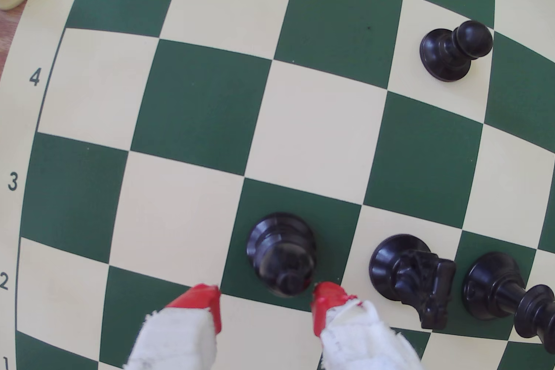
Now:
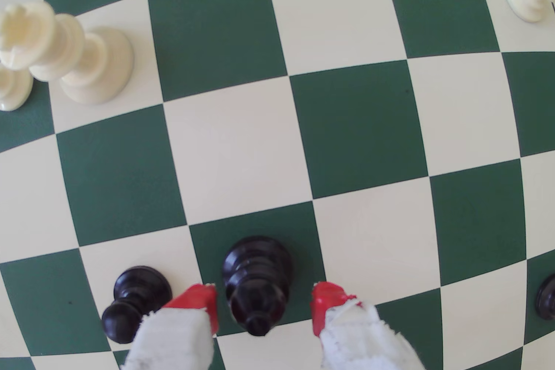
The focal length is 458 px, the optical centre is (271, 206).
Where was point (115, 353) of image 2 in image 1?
[389, 94]
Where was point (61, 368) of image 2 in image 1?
[309, 86]
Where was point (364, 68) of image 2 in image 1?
out of view
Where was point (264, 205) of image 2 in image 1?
[539, 50]
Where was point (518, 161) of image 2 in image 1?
out of view
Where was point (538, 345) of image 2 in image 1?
out of view
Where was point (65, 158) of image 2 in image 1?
out of view
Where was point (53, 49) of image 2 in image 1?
out of view
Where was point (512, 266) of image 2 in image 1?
out of view
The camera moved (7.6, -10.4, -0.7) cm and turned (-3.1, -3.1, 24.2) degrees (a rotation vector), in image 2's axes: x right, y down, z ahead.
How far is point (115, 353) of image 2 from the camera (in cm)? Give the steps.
In image 1: (389, 94)
Lens distortion: too large to triangulate
Depth by eye ≈ 13.7 cm
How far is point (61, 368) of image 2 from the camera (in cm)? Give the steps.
In image 1: (309, 86)
Lens distortion: too large to triangulate
Depth by eye ≈ 13.7 cm
